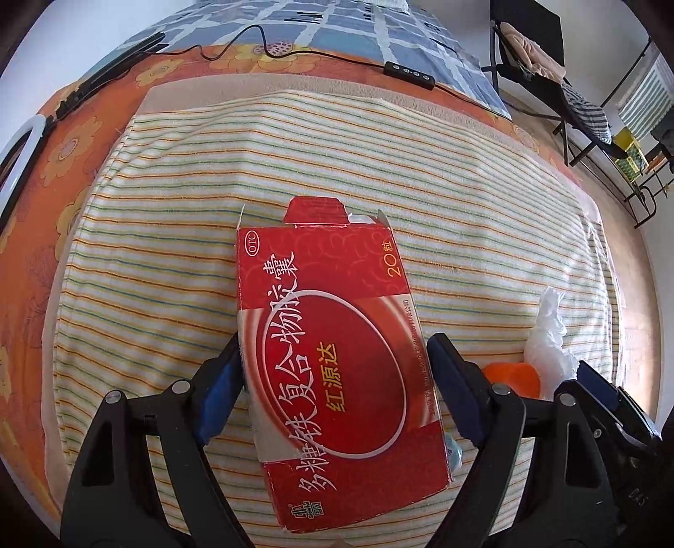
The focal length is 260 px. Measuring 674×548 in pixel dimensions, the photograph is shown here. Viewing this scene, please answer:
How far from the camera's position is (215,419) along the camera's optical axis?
6.9 cm

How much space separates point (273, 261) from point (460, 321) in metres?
0.111

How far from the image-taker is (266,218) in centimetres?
13.7

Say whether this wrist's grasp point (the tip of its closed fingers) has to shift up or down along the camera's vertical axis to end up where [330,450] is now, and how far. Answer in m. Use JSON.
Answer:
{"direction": "down", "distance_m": 0.033}

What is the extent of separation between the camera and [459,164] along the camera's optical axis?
186 mm

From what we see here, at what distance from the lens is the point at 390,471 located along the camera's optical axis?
77 millimetres

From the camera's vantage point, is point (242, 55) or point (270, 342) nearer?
point (270, 342)

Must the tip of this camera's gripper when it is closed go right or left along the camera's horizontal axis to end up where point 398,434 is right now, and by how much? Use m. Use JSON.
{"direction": "right", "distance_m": 0.024}

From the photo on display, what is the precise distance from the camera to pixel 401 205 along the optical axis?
16.0 centimetres

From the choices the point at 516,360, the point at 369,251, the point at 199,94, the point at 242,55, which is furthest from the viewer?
the point at 242,55

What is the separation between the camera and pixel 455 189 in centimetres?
17.5

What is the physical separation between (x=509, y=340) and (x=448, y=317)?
56 millimetres

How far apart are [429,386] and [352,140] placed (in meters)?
0.160

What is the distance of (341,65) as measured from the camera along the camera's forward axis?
248 mm

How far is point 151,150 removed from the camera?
14.5 centimetres

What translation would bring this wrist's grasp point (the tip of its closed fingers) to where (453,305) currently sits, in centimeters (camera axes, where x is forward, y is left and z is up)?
(1.3, -6.9, 1.1)

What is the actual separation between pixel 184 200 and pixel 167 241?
2.8 centimetres

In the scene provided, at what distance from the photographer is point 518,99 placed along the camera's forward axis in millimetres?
1116

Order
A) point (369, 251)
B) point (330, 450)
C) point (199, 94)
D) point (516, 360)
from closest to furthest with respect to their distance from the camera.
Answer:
point (330, 450), point (369, 251), point (516, 360), point (199, 94)

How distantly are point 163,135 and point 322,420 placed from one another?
0.716 feet

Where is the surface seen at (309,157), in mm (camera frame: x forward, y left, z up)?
(157, 18, 70)

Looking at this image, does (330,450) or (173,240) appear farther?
(173,240)

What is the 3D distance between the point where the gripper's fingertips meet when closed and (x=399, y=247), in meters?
0.061

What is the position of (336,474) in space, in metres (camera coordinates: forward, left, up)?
(0.075, 0.000, -0.078)

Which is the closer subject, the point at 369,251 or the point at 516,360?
the point at 369,251

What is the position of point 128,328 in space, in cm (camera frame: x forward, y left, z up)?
(10.5, 11.5, -3.4)

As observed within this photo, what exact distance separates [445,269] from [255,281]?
111 mm
